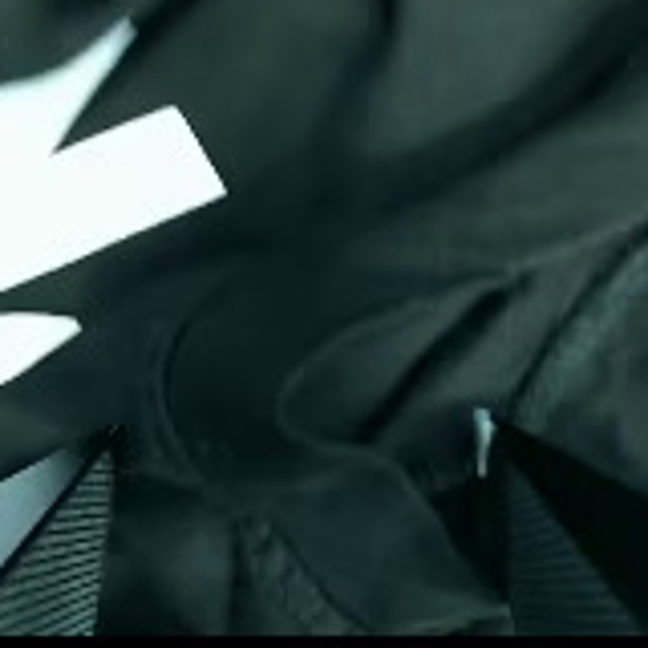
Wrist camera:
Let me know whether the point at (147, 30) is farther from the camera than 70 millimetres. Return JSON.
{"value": true}
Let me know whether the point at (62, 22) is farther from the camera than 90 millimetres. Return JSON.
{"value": true}
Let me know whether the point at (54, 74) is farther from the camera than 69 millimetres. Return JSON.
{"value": true}
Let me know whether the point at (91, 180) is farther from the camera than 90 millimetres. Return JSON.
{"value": true}
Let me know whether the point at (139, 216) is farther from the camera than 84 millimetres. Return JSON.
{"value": true}
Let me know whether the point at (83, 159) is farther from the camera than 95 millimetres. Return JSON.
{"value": true}
